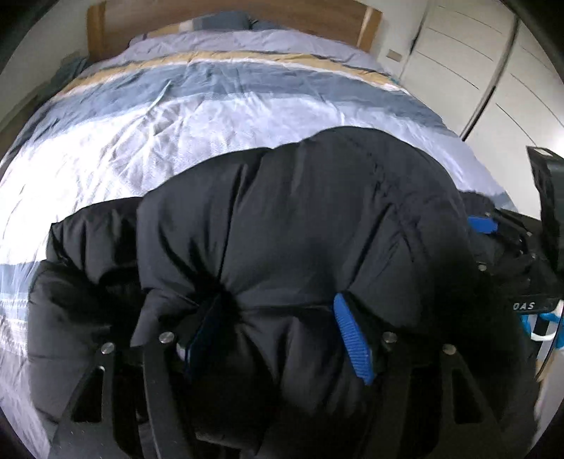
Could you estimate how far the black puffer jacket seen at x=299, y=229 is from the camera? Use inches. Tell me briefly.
The black puffer jacket seen at x=299, y=229 appears at a camera distance of 4.6 in.

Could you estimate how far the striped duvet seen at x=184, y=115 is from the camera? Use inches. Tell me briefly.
The striped duvet seen at x=184, y=115 appears at a camera distance of 11.4 in.

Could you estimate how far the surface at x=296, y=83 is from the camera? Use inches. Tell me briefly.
The surface at x=296, y=83 appears at a camera distance of 17.9 in.

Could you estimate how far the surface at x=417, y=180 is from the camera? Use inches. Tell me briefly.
The surface at x=417, y=180 appears at a camera distance of 5.0 in.

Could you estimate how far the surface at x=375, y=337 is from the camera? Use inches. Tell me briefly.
The surface at x=375, y=337 appears at a camera distance of 2.7 in.

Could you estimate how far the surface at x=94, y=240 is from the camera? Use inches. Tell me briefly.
The surface at x=94, y=240 appears at a camera distance of 4.2 in.

